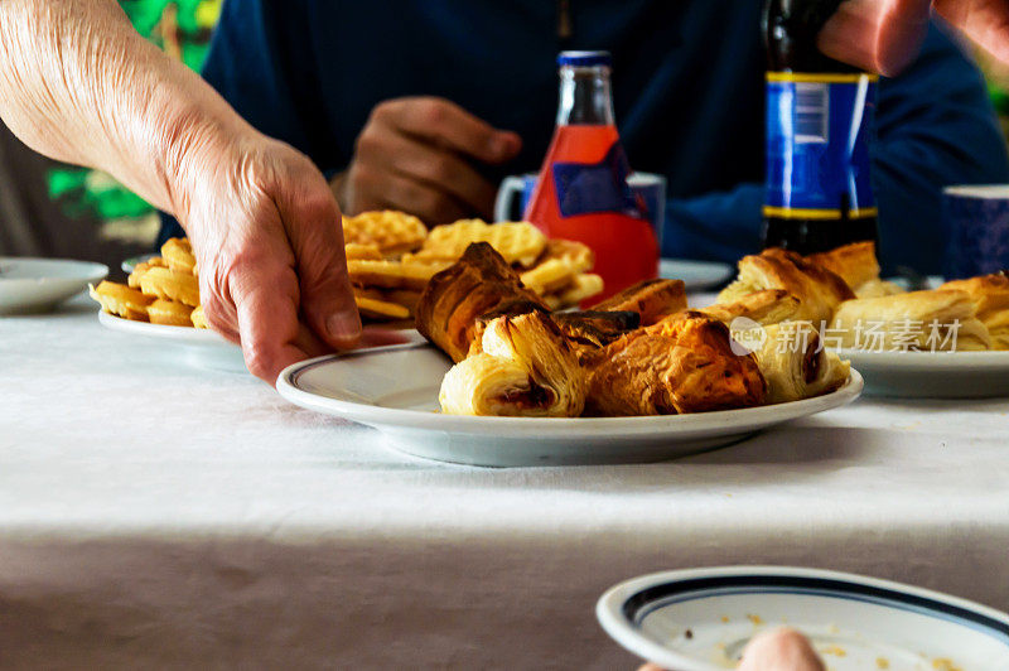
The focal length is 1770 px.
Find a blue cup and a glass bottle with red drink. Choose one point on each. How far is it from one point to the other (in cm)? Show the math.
Blue cup: at (529, 184), depth ≈ 117.0 cm
Glass bottle with red drink: at (593, 178), depth ≈ 107.0 cm
Gap in the image plane ≈ 3.8 cm
Depth gap = 117.0 - 107.0 = 10.0 cm
Total distance = √(gap in the image plane² + depth gap²) = √(3.8² + 10.0²) = 10.7 cm
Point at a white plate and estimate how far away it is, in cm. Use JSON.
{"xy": [508, 440], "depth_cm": 68.2}
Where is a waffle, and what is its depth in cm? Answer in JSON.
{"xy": [481, 231], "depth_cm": 101.3}
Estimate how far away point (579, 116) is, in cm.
107.7
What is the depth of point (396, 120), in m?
1.554
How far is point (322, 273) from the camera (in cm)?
82.5
